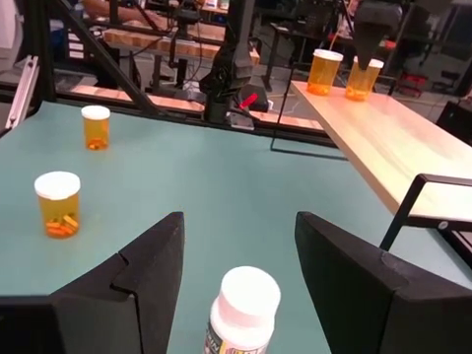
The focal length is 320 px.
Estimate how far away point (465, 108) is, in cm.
278.5
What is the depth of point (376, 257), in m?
0.074
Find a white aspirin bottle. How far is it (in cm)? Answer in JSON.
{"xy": [242, 314], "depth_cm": 22.6}
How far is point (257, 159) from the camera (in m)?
0.630
